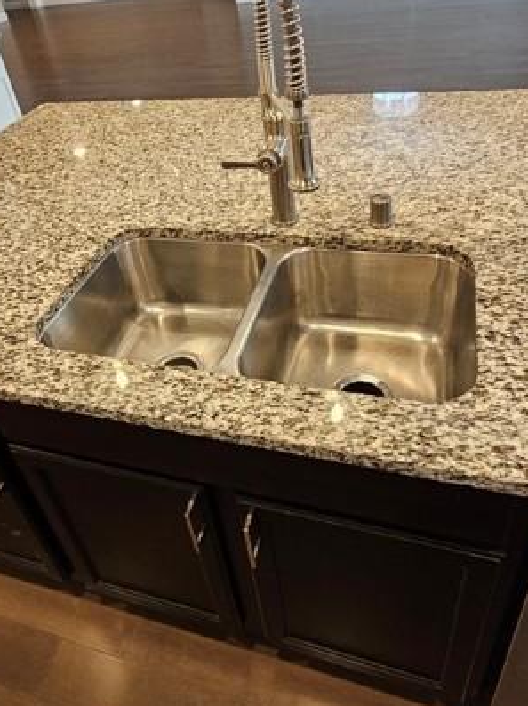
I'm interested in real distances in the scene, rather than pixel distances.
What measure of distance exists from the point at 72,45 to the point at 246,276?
6369mm

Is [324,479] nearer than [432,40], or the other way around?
[324,479]

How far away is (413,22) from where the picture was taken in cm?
538

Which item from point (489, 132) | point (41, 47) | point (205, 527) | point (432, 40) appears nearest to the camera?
point (205, 527)

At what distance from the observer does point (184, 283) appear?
1.27 meters

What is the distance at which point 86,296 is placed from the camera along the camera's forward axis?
1.12 metres

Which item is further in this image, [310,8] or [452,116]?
[310,8]

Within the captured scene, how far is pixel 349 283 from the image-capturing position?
3.80ft

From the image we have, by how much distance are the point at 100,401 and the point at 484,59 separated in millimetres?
4677

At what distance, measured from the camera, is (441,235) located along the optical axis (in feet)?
3.51

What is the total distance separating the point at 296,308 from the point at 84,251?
44 cm

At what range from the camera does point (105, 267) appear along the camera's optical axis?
1.17 meters

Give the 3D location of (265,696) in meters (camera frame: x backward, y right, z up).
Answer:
(-1.43, 0.00, -0.74)

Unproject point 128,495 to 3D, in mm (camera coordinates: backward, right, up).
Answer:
(-1073, -244, -242)

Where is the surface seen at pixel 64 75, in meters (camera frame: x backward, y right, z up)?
(-5.21, -1.94, 2.70)

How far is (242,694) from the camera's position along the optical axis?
1433 mm

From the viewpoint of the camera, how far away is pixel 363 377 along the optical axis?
46.2 inches

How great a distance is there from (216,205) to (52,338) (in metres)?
0.45

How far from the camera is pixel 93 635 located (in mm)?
1539

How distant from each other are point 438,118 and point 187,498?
1.16 m

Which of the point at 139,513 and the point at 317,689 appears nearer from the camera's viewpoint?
the point at 139,513

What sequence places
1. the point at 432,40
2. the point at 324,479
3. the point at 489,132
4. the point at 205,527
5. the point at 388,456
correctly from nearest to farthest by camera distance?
1. the point at 388,456
2. the point at 324,479
3. the point at 205,527
4. the point at 489,132
5. the point at 432,40

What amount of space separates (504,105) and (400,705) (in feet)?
4.78
